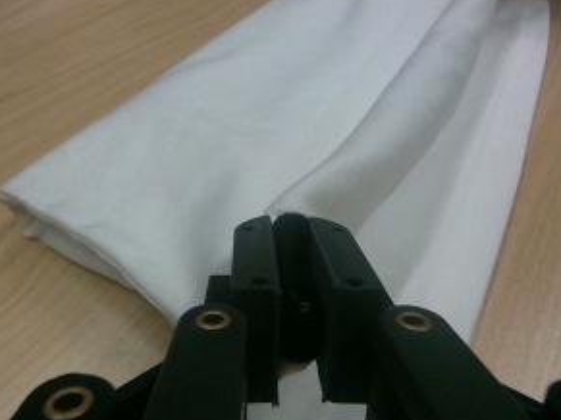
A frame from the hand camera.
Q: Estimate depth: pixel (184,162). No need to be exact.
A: 20 cm
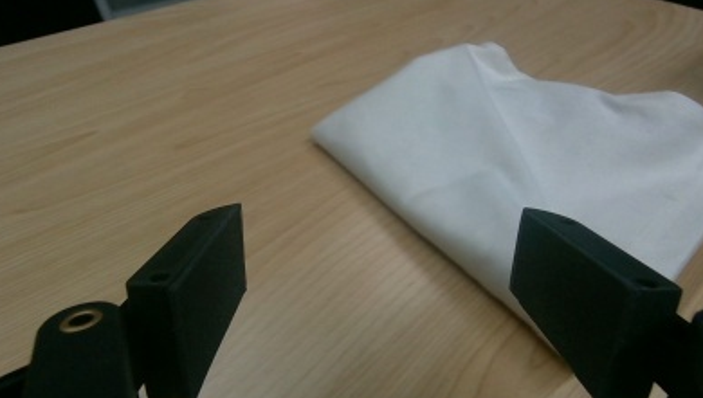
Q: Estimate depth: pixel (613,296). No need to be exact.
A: 6 cm
